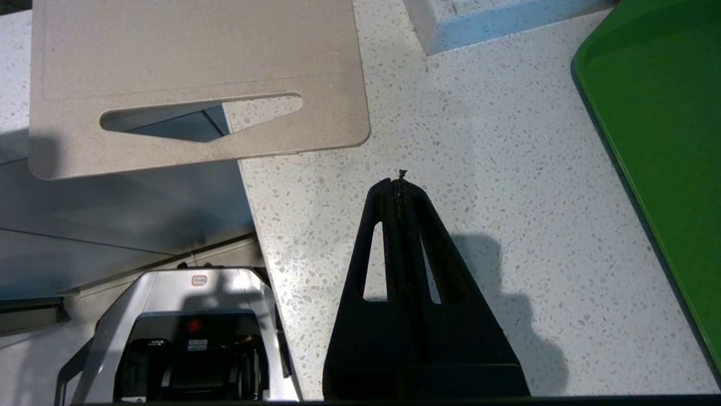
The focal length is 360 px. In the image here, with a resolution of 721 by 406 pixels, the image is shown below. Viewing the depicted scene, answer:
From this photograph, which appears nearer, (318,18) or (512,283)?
(512,283)

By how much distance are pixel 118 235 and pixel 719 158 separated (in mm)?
800

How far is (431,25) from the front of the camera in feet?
0.89

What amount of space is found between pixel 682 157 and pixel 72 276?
1069 mm

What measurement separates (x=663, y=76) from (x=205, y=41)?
1.284 feet

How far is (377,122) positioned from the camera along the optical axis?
0.28 m

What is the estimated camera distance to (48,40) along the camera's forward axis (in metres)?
0.28

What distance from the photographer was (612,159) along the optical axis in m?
0.29

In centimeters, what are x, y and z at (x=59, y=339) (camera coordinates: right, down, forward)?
(-84.6, 38.9, 102.0)

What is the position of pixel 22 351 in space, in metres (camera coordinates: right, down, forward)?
(-0.935, 0.415, 1.009)

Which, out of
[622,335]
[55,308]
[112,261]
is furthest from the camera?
[55,308]

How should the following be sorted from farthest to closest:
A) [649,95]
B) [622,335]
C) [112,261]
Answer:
[112,261]
[649,95]
[622,335]

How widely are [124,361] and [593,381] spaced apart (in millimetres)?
896

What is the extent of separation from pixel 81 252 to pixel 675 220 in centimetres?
86.0

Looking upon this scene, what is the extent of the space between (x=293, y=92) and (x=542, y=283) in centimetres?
23.8

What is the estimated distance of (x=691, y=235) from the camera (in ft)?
0.91

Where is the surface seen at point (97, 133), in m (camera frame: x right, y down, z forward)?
(-0.196, -0.051, 0.271)

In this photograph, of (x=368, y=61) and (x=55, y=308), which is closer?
(x=368, y=61)

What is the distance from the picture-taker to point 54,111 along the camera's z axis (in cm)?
27.2

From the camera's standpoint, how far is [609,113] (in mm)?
301

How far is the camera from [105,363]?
777mm

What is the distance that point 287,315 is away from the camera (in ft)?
0.83

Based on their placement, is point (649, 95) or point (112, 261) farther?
point (112, 261)
